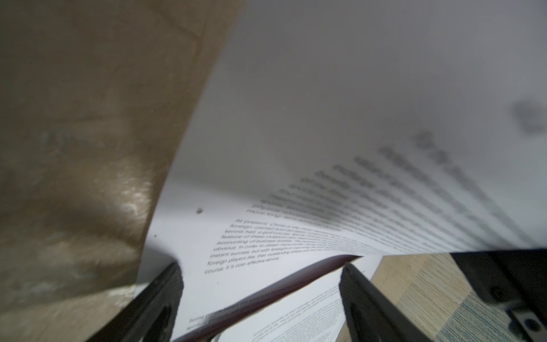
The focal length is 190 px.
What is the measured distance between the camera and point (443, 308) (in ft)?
1.767

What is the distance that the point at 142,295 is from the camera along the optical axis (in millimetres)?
64

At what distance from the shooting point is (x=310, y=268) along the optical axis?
143 mm

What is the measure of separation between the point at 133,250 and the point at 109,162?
29 millimetres

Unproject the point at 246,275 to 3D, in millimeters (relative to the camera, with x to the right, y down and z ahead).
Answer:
(-11, 56, 105)

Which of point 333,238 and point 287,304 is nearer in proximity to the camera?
point 333,238

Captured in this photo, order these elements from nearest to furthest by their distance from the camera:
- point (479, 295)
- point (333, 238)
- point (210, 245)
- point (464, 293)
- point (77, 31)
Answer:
point (77, 31)
point (210, 245)
point (333, 238)
point (479, 295)
point (464, 293)

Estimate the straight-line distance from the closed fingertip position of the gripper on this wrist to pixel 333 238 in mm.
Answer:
53

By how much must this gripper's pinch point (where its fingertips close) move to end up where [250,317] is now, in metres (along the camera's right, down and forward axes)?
(-0.009, 0.041, 0.031)

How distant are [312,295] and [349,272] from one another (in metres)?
0.099

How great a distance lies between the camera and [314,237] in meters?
0.116

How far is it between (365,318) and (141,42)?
0.351ft

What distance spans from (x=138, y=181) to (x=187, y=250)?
0.035m

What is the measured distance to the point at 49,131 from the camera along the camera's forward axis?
0.142 feet

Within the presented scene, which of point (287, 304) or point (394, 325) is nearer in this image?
point (394, 325)

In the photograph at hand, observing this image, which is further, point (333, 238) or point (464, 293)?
point (464, 293)

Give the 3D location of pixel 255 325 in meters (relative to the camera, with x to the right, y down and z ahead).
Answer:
(-0.007, 0.104, 0.135)

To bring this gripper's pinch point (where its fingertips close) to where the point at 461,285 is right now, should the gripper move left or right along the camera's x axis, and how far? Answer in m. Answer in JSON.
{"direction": "right", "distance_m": 0.522}

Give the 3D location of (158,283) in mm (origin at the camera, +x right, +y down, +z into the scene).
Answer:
(-38, 39, 69)

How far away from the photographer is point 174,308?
3.23 inches

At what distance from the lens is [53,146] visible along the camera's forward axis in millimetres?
44

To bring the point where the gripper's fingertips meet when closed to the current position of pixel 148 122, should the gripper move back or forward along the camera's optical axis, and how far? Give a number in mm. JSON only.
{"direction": "back", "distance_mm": 43}

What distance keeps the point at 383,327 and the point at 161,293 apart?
75mm

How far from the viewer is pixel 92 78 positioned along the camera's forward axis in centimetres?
4.3

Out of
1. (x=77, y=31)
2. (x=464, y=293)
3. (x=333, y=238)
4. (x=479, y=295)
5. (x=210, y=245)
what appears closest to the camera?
(x=77, y=31)

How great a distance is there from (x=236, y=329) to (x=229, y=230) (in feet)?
0.265

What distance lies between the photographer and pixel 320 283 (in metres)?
0.164
